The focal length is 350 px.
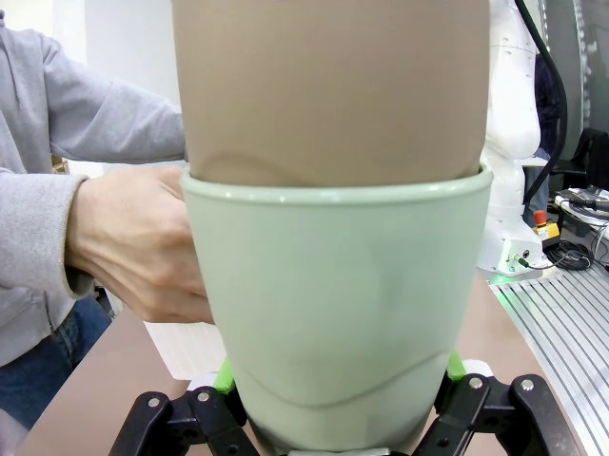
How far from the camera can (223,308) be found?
7.5 cm

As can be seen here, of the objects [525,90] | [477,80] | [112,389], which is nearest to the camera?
[477,80]

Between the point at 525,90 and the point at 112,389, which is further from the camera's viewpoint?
the point at 525,90

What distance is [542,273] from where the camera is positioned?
0.73 metres

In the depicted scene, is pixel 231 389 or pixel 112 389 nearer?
pixel 231 389

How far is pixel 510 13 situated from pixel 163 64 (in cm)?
256.8

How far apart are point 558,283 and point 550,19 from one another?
4.13 meters

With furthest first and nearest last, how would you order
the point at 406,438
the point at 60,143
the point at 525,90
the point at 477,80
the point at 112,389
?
the point at 525,90, the point at 60,143, the point at 112,389, the point at 406,438, the point at 477,80

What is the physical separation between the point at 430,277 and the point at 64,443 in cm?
42.0

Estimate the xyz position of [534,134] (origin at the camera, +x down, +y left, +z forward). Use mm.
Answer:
(-209, -481, 593)

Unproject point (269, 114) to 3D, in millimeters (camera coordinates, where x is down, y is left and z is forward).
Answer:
(-20, 6, 54)

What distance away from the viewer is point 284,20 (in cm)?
4.7

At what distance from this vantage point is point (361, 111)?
5.2 centimetres

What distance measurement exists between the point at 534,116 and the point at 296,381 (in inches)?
30.30

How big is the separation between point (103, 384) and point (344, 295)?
440 millimetres

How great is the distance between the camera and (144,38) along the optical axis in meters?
2.04

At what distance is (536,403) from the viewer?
0.07 metres

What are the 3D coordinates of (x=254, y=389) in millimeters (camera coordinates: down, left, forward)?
(40, 13, 83)

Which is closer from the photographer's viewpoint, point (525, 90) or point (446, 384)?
point (446, 384)

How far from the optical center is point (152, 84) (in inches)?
88.79

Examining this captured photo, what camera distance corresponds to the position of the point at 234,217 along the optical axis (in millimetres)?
61

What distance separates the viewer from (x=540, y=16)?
291.0 cm

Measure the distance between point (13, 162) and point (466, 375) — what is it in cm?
56.8
